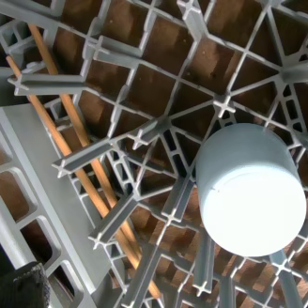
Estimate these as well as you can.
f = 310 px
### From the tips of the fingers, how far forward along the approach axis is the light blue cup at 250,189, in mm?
Around 71 mm

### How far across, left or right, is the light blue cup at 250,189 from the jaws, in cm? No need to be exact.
Right: 3 cm

